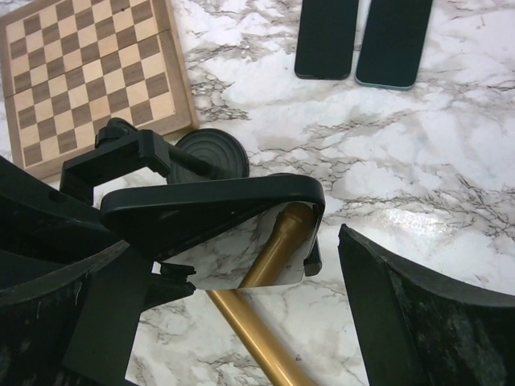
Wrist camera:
Compared with the jaws, the phone seen at (x=328, y=40) is off to the right.
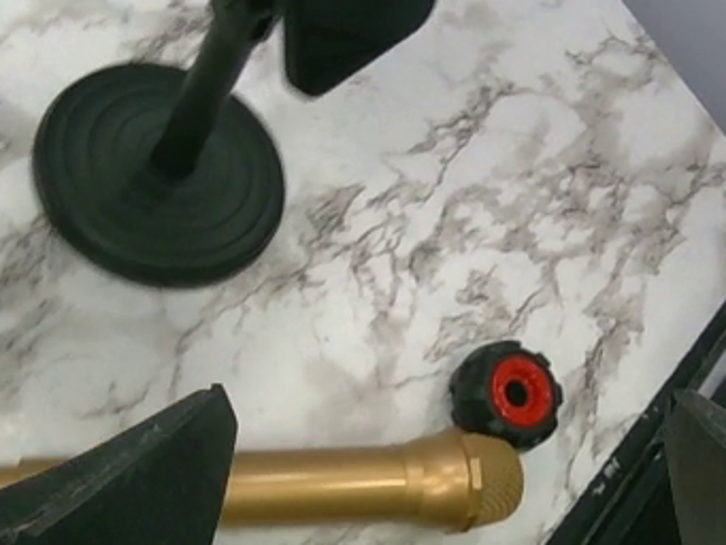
Compared with the jaws, the stand seen at (x=158, y=182) is off to the left.
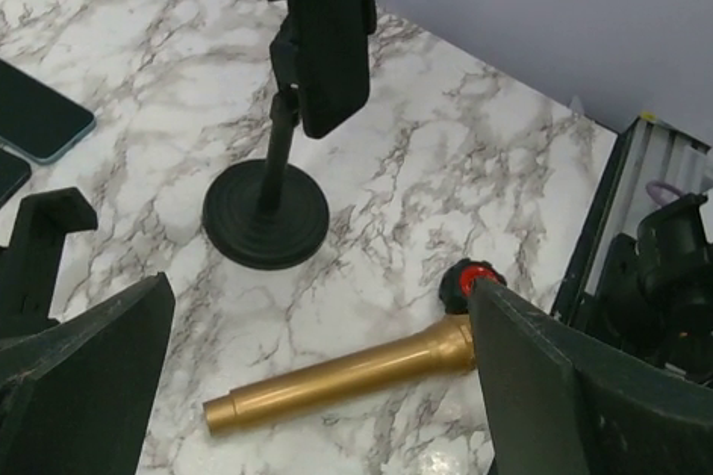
Compared with the jaws, the black round-based stand seen at (x=265, y=218) is off to the left.
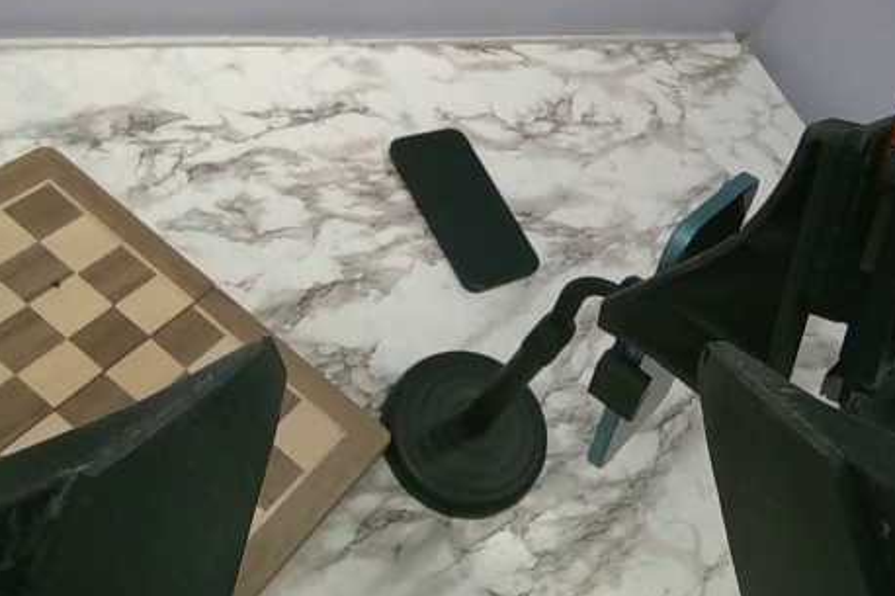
Compared with the jaws, the phone seen at (x=686, y=251) is off to the right.
